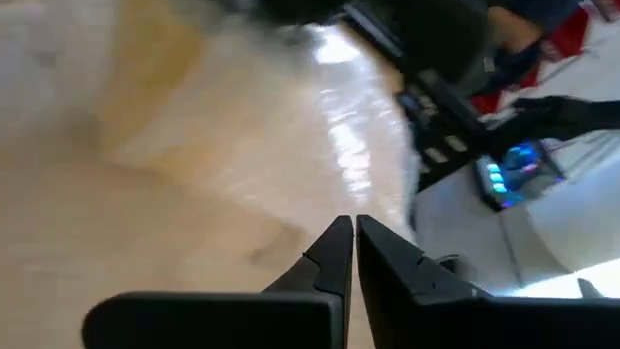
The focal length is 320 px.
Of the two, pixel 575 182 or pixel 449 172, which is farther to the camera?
pixel 575 182

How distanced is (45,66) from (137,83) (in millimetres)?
46

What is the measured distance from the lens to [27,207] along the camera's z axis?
0.141 m

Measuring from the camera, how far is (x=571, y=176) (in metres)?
2.969

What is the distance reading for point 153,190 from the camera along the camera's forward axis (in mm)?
180

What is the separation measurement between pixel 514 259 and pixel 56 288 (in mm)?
2733

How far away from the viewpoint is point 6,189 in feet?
0.458

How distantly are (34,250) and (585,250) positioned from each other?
11.397ft

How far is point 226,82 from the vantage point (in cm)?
26.7

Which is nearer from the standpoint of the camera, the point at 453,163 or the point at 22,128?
the point at 22,128

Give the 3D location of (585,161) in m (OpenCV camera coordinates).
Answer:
(2.614, -0.123, 2.999)

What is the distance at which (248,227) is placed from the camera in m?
0.205

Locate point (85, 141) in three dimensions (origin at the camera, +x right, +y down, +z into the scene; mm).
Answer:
(-118, -17, 171)

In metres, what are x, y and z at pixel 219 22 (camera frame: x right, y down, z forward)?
(-0.086, -0.144, 0.308)

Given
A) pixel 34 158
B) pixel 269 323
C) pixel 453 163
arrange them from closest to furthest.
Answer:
1. pixel 269 323
2. pixel 34 158
3. pixel 453 163

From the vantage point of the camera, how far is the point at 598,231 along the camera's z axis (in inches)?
101.13

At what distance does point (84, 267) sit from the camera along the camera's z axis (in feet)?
0.467

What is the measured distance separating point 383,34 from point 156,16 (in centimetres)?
40.2

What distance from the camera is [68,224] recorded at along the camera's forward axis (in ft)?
0.481

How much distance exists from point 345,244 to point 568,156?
391.5 centimetres

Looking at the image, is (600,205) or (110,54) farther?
(600,205)

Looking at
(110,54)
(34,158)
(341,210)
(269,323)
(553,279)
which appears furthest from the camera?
(553,279)

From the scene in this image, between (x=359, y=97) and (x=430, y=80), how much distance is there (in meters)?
0.231
